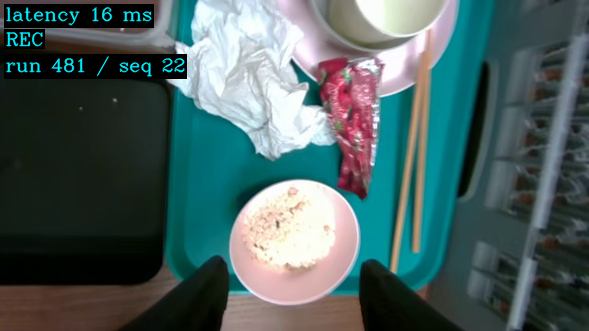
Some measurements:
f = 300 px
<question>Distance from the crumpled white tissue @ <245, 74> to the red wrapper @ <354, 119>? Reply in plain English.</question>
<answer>Around 103 mm, point to point.</answer>
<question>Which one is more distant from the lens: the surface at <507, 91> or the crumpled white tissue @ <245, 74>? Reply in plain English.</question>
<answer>I'd go with the surface at <507, 91>.</answer>
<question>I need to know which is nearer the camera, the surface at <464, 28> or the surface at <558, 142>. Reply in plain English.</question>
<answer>The surface at <558, 142> is in front.</answer>
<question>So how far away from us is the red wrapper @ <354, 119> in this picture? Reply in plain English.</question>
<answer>The depth is 270 mm.</answer>
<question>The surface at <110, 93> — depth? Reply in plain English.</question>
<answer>Roughly 266 mm.</answer>
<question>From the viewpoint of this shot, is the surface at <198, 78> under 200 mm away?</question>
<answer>No.</answer>
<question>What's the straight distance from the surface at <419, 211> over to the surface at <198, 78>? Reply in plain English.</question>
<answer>Around 266 mm, point to point.</answer>
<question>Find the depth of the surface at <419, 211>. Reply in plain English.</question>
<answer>Around 334 mm.</answer>
